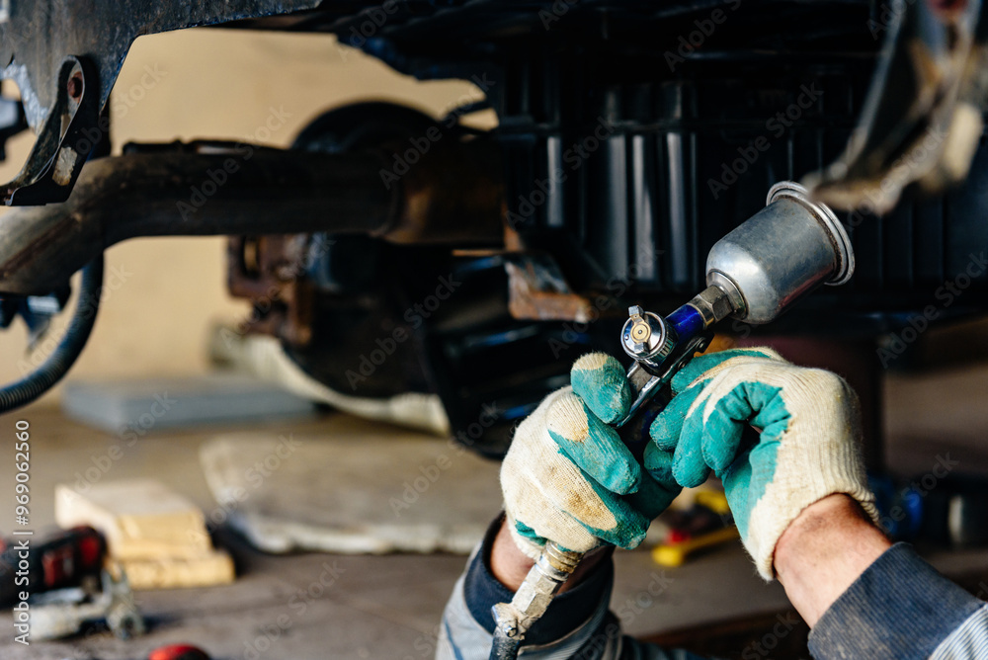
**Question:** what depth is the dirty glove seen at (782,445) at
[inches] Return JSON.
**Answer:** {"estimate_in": 37.0}

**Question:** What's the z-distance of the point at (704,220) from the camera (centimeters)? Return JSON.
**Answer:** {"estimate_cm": 127.1}

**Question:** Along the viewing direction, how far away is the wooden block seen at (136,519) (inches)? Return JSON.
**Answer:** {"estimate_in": 64.5}

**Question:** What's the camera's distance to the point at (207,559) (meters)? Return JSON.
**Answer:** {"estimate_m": 1.625}

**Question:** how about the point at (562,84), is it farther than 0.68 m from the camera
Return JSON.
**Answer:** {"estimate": true}

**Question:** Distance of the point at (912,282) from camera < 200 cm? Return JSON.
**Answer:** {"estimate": true}

